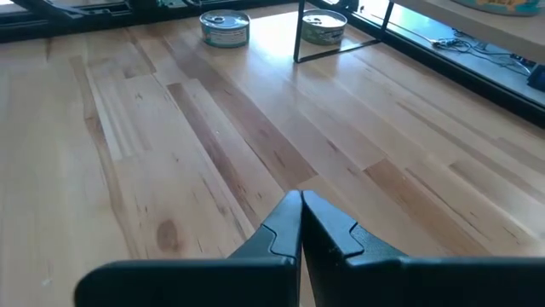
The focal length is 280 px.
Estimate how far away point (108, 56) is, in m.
0.423
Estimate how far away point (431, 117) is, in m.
0.373
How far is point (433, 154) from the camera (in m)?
0.322
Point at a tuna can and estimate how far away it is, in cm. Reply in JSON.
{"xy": [224, 22], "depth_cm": 46.8}
